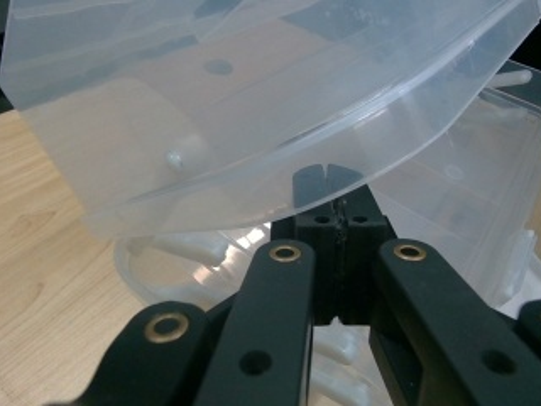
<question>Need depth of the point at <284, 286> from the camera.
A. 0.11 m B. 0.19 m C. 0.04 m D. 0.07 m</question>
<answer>D.</answer>
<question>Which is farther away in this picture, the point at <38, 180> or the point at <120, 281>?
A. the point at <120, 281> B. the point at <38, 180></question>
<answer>B.</answer>
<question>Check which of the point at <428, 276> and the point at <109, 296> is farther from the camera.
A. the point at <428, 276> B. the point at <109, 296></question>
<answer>B.</answer>
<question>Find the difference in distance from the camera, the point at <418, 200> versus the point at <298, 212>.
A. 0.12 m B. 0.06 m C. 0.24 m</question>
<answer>C.</answer>
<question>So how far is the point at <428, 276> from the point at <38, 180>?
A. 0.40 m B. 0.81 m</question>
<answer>A.</answer>
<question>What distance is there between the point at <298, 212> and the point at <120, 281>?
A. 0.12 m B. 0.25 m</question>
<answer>B.</answer>
